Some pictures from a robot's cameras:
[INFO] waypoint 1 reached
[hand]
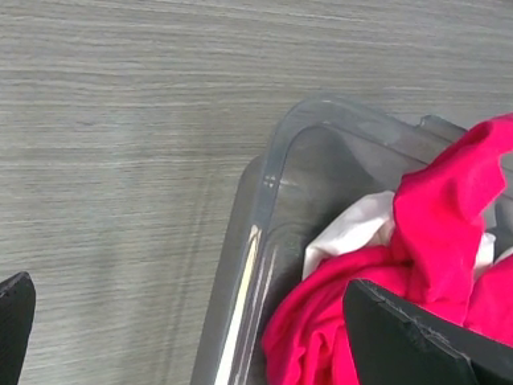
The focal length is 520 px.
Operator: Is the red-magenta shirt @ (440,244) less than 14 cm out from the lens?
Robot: no
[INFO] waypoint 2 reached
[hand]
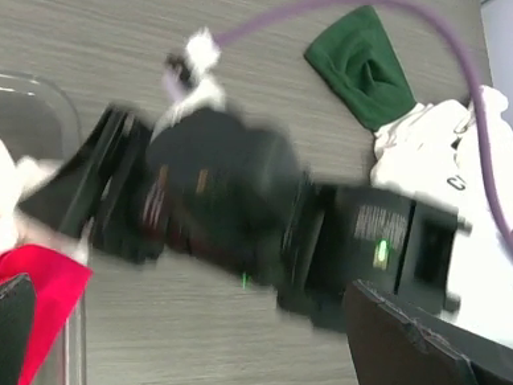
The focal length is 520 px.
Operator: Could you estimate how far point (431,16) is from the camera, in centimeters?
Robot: 88.3 cm
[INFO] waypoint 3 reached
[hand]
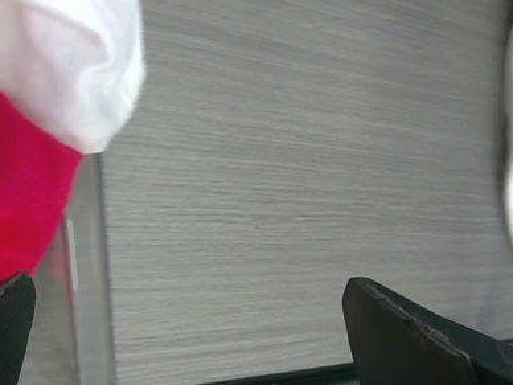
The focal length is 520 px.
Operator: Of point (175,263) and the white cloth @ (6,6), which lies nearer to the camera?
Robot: the white cloth @ (6,6)
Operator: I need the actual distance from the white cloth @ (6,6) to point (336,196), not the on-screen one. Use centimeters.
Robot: 26.6 cm
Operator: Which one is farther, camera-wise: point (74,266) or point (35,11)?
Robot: point (74,266)
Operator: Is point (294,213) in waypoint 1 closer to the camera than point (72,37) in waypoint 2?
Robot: yes
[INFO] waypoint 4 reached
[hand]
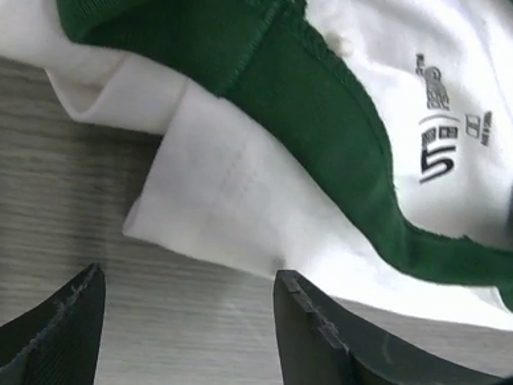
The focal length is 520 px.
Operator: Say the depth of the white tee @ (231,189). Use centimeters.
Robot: 13.6 cm
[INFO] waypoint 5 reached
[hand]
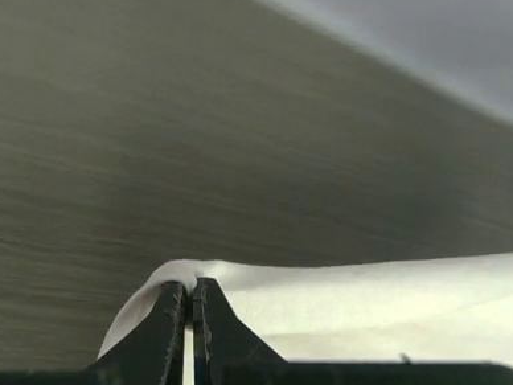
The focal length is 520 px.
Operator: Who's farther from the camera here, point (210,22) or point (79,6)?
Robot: point (210,22)
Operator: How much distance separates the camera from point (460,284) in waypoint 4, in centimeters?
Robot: 15.2 cm
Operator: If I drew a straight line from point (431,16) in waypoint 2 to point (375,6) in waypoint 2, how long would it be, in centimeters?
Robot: 11.3 cm
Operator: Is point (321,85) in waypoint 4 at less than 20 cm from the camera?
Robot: yes
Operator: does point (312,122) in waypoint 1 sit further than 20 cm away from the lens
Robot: yes
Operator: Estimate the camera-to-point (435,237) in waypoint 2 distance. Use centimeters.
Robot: 28.2 cm
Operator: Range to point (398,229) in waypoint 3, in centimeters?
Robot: 43.5 cm
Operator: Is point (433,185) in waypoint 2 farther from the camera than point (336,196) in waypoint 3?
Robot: yes
